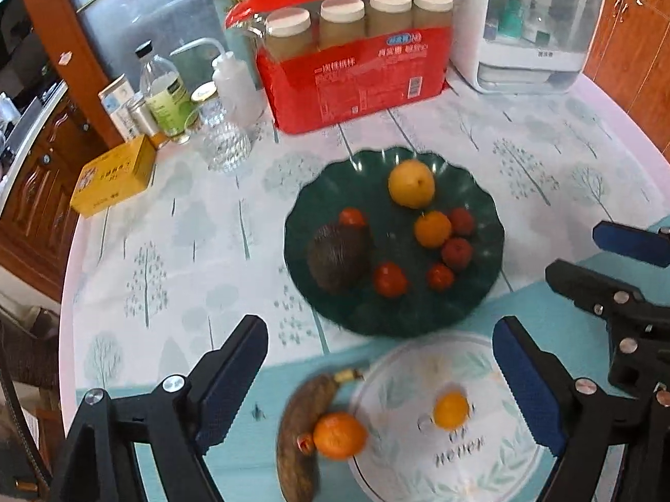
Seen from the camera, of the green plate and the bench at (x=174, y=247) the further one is the bench.
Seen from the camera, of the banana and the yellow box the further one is the yellow box.
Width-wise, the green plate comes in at 242 mm.
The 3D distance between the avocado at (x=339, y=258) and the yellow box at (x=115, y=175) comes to 430 mm.
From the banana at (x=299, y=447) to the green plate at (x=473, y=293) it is 224 mm.
